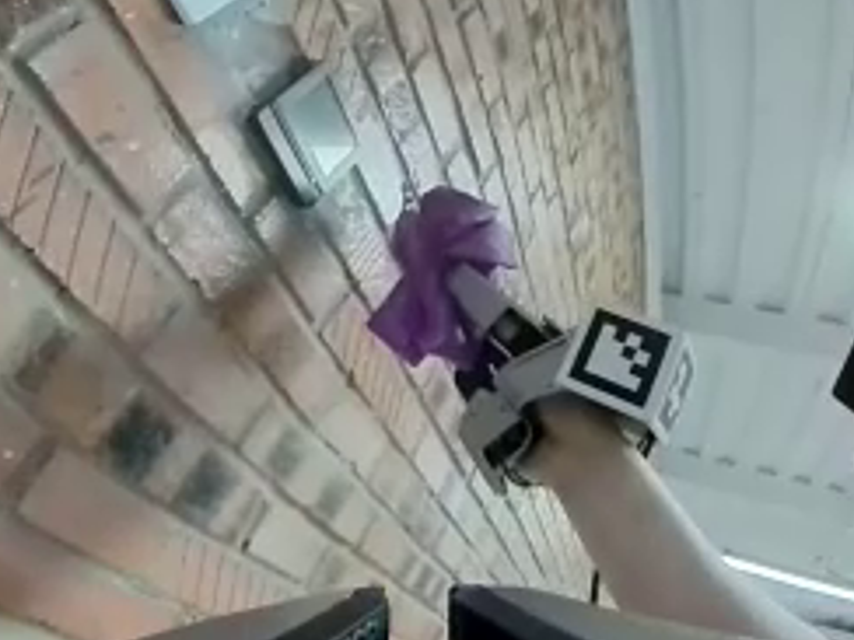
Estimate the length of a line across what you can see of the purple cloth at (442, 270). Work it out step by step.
Actual size ~ 14.2 cm
Edge pixels: (401, 358), (476, 200)
Size in pixels = sqrt((476 - 401)**2 + (358 - 200)**2) = 175 px
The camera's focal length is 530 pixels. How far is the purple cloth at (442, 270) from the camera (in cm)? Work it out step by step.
Depth = focal length * actual size / size in pixels = 530 * 14.2 / 175 = 43.0 cm
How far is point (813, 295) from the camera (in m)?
1.758
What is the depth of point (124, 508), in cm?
32.8
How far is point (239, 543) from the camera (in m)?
0.419
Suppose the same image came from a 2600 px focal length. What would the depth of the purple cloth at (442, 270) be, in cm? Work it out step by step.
Depth = focal length * actual size / size in pixels = 2600 * 14.2 / 175 = 211.0 cm
